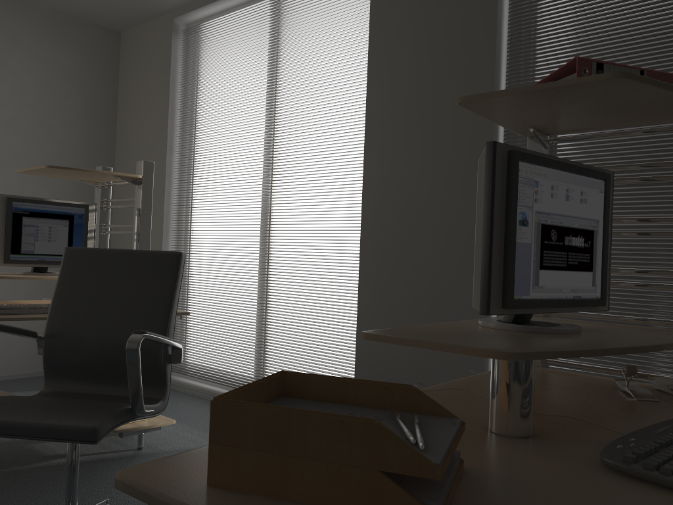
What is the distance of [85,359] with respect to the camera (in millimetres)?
2178

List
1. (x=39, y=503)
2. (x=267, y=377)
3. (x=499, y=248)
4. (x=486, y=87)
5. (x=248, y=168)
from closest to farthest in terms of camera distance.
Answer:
(x=267, y=377), (x=499, y=248), (x=39, y=503), (x=486, y=87), (x=248, y=168)

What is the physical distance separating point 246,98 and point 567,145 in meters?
2.49

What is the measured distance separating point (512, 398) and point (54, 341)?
1787 millimetres

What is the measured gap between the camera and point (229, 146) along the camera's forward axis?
4.27 metres

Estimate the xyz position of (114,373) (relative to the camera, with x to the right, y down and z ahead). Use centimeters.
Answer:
(-83, 45, 218)

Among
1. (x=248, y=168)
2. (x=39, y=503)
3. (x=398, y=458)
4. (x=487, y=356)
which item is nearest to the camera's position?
(x=398, y=458)

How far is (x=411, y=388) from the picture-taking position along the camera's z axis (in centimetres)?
91

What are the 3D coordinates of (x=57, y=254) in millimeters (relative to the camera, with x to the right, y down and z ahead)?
(-1541, 13, 3218)

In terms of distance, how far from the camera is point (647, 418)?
1.23 m

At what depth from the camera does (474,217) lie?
293 cm

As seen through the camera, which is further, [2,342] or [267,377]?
[2,342]

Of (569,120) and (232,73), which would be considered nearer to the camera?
(569,120)

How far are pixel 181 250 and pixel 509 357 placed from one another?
3924mm

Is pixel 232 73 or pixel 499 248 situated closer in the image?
pixel 499 248

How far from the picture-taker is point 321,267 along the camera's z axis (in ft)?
12.0

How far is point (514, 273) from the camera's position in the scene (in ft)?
4.19

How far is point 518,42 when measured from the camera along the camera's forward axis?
2.88 m

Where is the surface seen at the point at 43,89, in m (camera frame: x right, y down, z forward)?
(-2.37, -1.32, 4.71)

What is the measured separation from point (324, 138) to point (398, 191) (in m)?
0.73

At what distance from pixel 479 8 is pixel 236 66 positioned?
212cm

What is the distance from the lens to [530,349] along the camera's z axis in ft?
3.50

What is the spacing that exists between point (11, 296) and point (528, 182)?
444 cm
